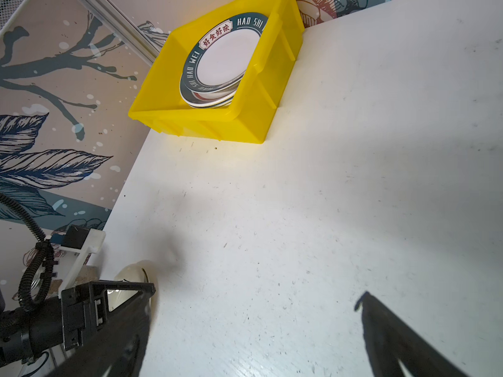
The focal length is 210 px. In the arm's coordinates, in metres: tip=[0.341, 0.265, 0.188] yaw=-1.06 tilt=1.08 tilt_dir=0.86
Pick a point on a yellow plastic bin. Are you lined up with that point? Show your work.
Yellow plastic bin: pixel (239, 122)
Where the gripper would land if lowered straight down: (343, 307)
Error right in the image ≈ -0.084 m
Error up in the image ≈ 0.225 m
Image right, in the arm's axes = (cos(yaw), sin(yaw)) = (cos(-1.06), sin(-1.06)) = (0.489, -0.872)
Image up, in the arm's axes = (-sin(yaw), cos(yaw)) = (0.872, 0.489)
Move = error right * image right + error up * image up = -0.084 * (0.489, -0.872) + 0.225 * (0.872, 0.489) = (0.155, 0.183) m
New position = tip + move = (0.341, 0.265) + (0.155, 0.183) = (0.496, 0.448) m
Distance to move = sqrt(0.155^2 + 0.183^2) = 0.240 m
Lined up (within 0.02 m)? 0.240 >= 0.02, so no
